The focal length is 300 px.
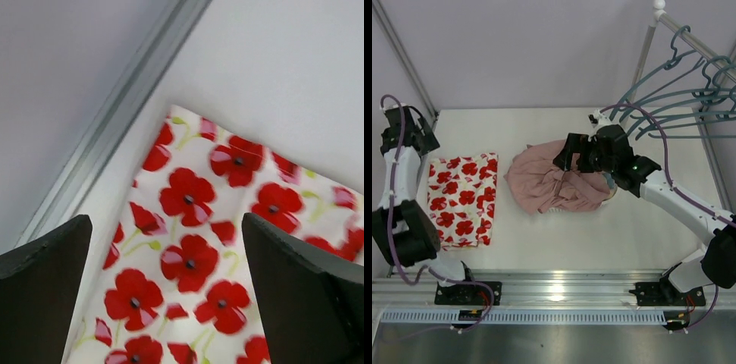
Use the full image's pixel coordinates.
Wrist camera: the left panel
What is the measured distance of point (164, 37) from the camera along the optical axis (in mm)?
343

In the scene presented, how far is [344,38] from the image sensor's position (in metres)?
0.33

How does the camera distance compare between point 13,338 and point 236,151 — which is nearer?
point 13,338

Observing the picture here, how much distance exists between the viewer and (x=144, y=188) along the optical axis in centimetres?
32.9

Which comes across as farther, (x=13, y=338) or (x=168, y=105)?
(x=168, y=105)

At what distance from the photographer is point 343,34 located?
333 millimetres

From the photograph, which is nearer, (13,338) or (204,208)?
(13,338)

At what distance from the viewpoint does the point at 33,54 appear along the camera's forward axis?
28.5 centimetres

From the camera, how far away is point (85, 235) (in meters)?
0.14

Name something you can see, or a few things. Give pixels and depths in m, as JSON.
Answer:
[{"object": "cloth", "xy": [205, 265], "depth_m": 0.319}]

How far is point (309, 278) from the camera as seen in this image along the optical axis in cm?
8.0

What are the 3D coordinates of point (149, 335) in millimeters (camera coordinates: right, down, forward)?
(-37, 172, 327)

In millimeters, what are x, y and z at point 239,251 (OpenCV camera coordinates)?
(63, 77, 326)

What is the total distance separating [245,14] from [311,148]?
165 mm

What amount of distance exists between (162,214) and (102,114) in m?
0.13

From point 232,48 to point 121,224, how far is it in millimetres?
231

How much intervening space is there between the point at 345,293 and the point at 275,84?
0.31 metres

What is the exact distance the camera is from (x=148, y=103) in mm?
332
